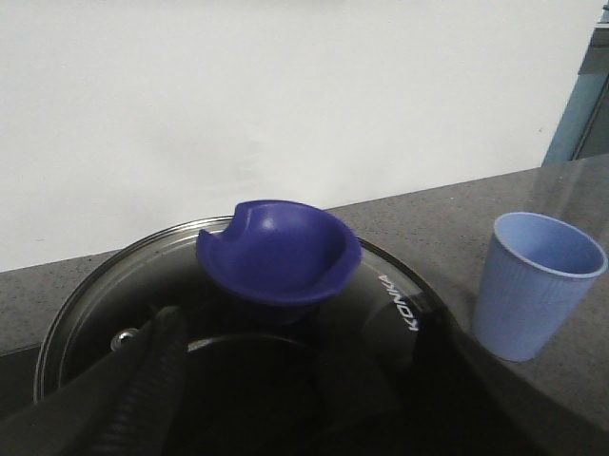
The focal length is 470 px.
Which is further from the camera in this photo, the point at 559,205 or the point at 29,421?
the point at 559,205

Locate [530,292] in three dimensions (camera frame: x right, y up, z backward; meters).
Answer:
(0.165, -0.061, -0.346)

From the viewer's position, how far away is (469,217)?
1.909ft

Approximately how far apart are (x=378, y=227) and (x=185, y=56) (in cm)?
28.0

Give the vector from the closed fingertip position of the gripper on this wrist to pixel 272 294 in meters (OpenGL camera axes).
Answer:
(-0.010, 0.006, -0.029)

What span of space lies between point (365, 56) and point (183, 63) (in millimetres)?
185

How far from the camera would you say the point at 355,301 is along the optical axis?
0.704ft

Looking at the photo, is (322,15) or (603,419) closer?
(603,419)

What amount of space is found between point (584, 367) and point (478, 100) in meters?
0.328

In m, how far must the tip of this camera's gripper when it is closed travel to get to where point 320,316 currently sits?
0.092

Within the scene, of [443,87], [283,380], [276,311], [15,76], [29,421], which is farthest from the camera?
[443,87]

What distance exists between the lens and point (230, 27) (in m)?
0.393

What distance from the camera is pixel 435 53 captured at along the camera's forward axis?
0.513 metres

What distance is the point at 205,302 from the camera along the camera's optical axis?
0.207 meters

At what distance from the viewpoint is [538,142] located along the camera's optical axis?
2.289 feet

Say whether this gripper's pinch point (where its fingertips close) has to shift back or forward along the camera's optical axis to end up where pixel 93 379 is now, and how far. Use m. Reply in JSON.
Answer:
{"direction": "back", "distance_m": 0.037}

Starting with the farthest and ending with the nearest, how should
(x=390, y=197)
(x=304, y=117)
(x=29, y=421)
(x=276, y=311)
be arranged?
(x=390, y=197), (x=304, y=117), (x=276, y=311), (x=29, y=421)

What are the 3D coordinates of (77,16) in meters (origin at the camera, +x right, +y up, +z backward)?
(-0.162, 0.137, -0.337)

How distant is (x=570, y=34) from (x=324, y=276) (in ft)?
1.981

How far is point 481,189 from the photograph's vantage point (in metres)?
0.647

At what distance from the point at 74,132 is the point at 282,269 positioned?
0.281m

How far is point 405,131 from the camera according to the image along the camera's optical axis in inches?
21.84

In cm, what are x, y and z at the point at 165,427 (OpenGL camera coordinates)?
(-2.9, -4.5, -9.7)

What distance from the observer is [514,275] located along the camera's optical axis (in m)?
0.351

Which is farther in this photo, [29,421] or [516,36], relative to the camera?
[516,36]

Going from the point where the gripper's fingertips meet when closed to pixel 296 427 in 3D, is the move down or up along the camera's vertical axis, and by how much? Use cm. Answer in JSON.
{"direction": "down", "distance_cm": 4.3}

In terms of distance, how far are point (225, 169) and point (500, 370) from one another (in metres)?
0.399
